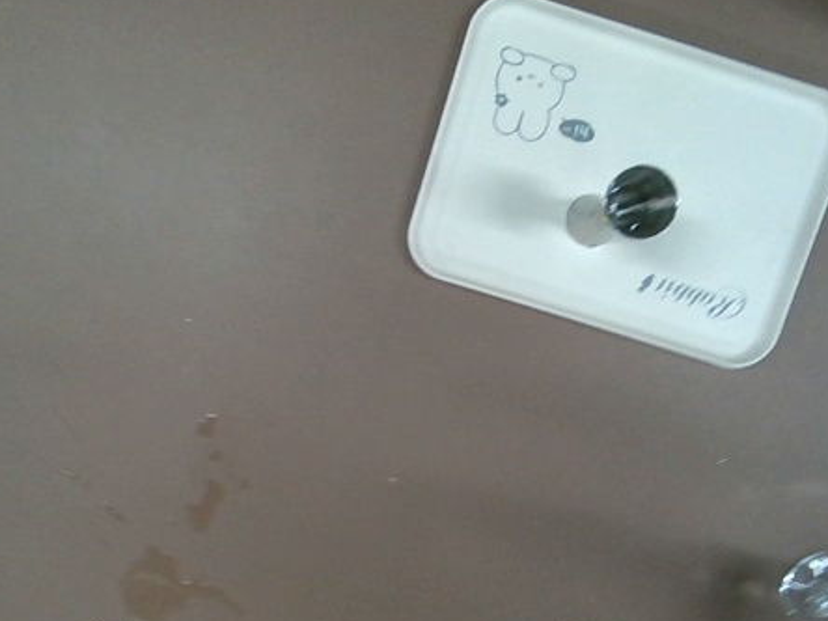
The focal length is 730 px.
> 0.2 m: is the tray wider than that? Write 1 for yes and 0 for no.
1
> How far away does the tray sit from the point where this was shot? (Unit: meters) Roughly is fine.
0.56 m
